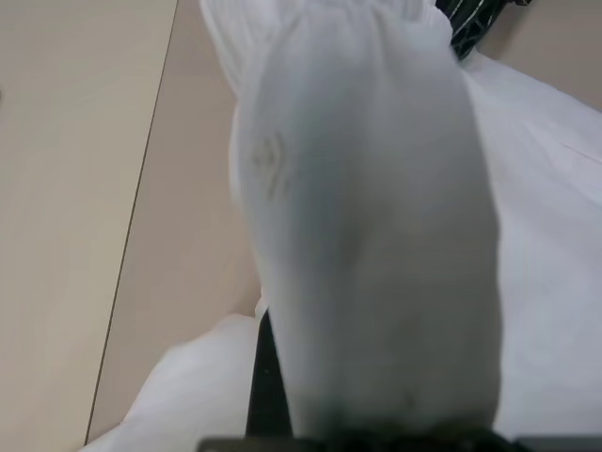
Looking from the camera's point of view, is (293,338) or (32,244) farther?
(32,244)

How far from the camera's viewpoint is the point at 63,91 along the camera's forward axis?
0.37 m

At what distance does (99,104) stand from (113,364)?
24.2 centimetres

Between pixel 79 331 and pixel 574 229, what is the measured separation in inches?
12.05

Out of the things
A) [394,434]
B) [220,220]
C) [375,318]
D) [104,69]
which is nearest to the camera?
[394,434]

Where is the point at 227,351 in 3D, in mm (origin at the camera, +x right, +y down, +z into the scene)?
(-35, 61, 179)

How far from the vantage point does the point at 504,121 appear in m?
0.21

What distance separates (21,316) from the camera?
261 mm

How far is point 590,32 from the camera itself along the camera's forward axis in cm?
25.1

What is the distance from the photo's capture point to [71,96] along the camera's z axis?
1.190ft

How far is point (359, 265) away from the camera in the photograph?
0.10 metres

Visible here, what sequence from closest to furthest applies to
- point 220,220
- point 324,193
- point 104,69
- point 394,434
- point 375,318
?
point 394,434, point 375,318, point 324,193, point 220,220, point 104,69

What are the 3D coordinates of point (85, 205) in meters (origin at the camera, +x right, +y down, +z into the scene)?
(-0.171, -0.016, 0.295)

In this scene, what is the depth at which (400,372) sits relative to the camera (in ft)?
0.26

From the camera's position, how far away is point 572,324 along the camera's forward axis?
0.610 ft

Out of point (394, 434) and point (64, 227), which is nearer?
point (394, 434)

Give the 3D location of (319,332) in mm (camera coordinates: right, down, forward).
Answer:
(5, 25, 88)

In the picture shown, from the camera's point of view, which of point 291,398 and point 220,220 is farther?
point 220,220

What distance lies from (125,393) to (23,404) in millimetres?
73

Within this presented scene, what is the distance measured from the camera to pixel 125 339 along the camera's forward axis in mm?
233

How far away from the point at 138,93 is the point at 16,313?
20.6 cm

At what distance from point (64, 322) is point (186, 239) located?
99 mm

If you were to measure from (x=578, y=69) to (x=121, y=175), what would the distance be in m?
0.34
